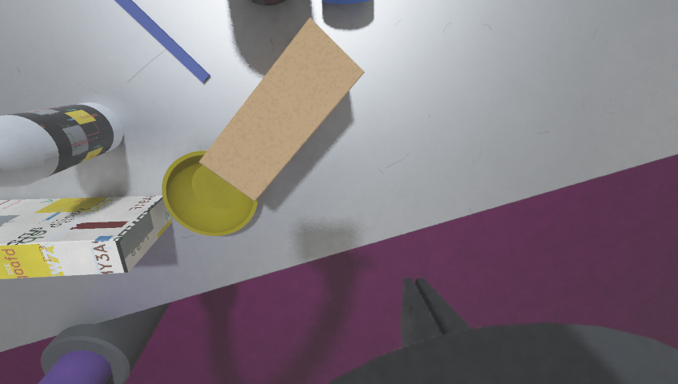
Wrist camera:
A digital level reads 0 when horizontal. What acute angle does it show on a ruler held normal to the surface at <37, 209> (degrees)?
0
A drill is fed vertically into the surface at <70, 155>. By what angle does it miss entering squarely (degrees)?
90
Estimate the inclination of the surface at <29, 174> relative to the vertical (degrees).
18
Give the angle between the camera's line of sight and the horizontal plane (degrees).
68
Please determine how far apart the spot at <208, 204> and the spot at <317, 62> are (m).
0.189
